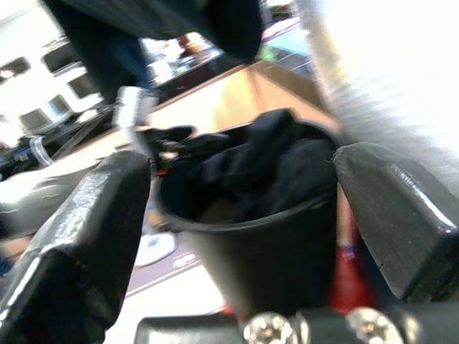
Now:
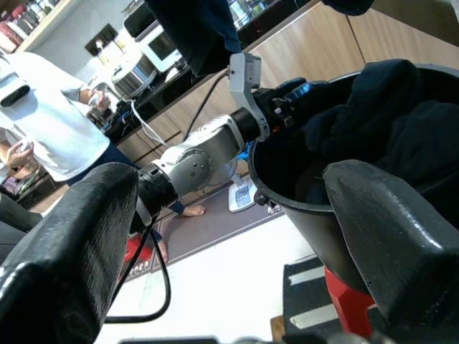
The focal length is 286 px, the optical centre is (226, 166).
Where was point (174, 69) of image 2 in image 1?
[93, 110]
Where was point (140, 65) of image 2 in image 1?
[53, 103]
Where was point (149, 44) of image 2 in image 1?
[69, 82]
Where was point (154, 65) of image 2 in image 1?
[69, 105]
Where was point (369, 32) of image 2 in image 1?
hidden
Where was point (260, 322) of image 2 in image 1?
out of view
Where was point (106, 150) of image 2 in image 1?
out of view
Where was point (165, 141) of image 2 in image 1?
hidden
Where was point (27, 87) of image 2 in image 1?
out of view
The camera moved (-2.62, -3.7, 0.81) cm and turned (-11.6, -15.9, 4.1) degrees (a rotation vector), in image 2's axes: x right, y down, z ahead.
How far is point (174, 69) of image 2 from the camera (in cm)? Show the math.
In image 1: (93, 110)
Lens distortion: small
With the camera's turn undone = (93, 110) rotated by (11.6, 15.9, -4.1) degrees = (171, 61)
Parallax in y = 61 - 69 = -8 px, too small to triangulate
Depth by eye ≈ 149.2 cm
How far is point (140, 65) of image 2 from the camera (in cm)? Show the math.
In image 1: (53, 103)
Lens distortion: small
With the camera's turn undone = (53, 103) rotated by (11.6, 15.9, -4.1) degrees = (136, 60)
Parallax in y = 60 - 65 = -5 px, too small to triangulate
Depth by eye ≈ 150.7 cm
